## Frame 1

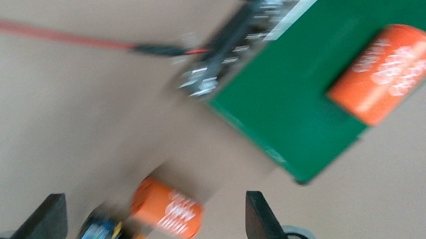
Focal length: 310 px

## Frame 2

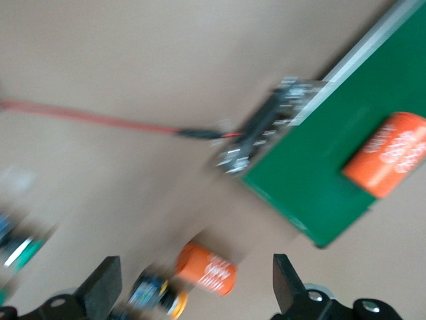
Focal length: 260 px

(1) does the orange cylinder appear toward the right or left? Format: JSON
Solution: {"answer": "right"}
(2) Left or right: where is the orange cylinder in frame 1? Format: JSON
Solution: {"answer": "right"}
